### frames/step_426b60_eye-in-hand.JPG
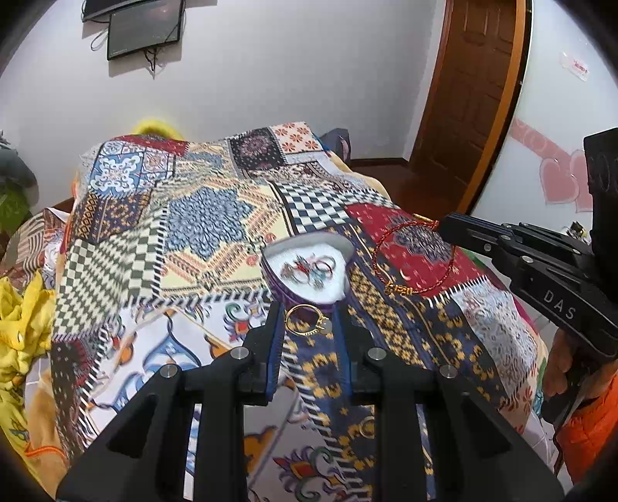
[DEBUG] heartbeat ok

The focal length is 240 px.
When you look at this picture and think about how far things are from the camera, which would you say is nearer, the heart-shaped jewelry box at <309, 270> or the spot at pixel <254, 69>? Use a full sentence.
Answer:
The heart-shaped jewelry box at <309, 270> and the spot at pixel <254, 69> differ in depth, and the closer of them is the heart-shaped jewelry box at <309, 270>.
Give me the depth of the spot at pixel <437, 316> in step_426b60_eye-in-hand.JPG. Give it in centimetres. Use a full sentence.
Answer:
The spot at pixel <437, 316> in step_426b60_eye-in-hand.JPG is at a depth of 21.8 cm.
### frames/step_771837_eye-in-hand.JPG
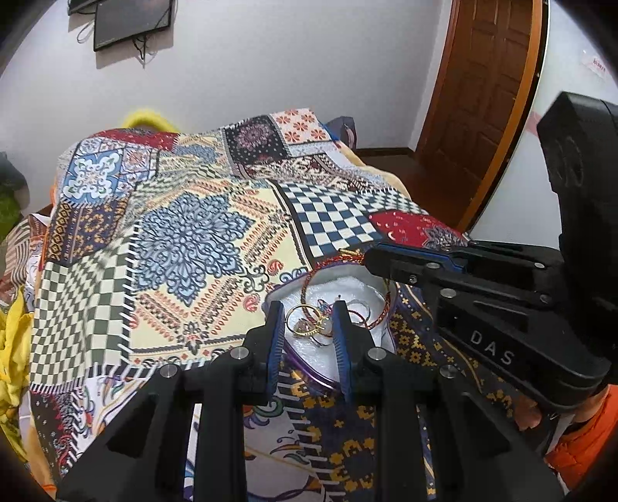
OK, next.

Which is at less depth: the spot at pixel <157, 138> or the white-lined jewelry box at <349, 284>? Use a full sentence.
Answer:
Looking at the spot at pixel <157, 138> and the white-lined jewelry box at <349, 284>, the camera sits closer to the white-lined jewelry box at <349, 284>.
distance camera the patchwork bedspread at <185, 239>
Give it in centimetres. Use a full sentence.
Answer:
The depth at the patchwork bedspread at <185, 239> is 20.9 cm.
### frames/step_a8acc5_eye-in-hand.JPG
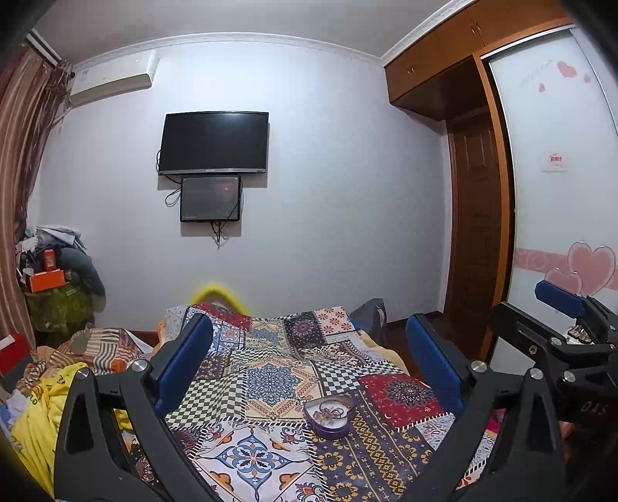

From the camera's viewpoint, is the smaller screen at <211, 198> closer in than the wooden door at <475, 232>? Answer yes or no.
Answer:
yes
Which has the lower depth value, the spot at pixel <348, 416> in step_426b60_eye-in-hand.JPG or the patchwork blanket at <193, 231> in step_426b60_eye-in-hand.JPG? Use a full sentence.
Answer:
Comparing the spot at pixel <348, 416> in step_426b60_eye-in-hand.JPG with the patchwork blanket at <193, 231> in step_426b60_eye-in-hand.JPG, the nearer to the camera is the spot at pixel <348, 416> in step_426b60_eye-in-hand.JPG.
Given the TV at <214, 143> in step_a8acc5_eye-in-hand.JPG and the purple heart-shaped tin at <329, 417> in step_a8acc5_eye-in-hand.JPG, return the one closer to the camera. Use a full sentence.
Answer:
Of the TV at <214, 143> in step_a8acc5_eye-in-hand.JPG and the purple heart-shaped tin at <329, 417> in step_a8acc5_eye-in-hand.JPG, the lower depth value goes to the purple heart-shaped tin.
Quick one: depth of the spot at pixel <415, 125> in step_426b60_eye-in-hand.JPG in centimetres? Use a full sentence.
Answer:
The spot at pixel <415, 125> in step_426b60_eye-in-hand.JPG sits 178.7 cm from the camera.
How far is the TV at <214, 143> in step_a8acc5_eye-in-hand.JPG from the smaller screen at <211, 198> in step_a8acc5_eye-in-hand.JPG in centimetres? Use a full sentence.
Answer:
The segment joining the TV at <214, 143> in step_a8acc5_eye-in-hand.JPG and the smaller screen at <211, 198> in step_a8acc5_eye-in-hand.JPG has a length of 36.2 cm.
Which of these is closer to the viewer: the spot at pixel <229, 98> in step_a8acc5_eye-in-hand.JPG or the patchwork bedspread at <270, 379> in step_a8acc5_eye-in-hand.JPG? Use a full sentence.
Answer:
Comparing the spot at pixel <229, 98> in step_a8acc5_eye-in-hand.JPG and the patchwork bedspread at <270, 379> in step_a8acc5_eye-in-hand.JPG, the smaller distance from the camera belongs to the patchwork bedspread at <270, 379> in step_a8acc5_eye-in-hand.JPG.
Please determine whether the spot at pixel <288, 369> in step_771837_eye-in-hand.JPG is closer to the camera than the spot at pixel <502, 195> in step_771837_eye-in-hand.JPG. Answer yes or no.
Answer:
yes
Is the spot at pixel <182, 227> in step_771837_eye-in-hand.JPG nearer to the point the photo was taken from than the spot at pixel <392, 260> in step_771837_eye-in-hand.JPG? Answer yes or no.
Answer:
no
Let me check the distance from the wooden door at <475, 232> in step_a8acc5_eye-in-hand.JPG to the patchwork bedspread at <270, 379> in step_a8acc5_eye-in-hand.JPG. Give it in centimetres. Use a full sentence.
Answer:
The vector from the wooden door at <475, 232> in step_a8acc5_eye-in-hand.JPG to the patchwork bedspread at <270, 379> in step_a8acc5_eye-in-hand.JPG has a length of 200.6 cm.
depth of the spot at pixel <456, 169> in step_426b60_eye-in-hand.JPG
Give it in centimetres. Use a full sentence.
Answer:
Seen from the camera, the spot at pixel <456, 169> in step_426b60_eye-in-hand.JPG lies at a depth of 154.7 cm.
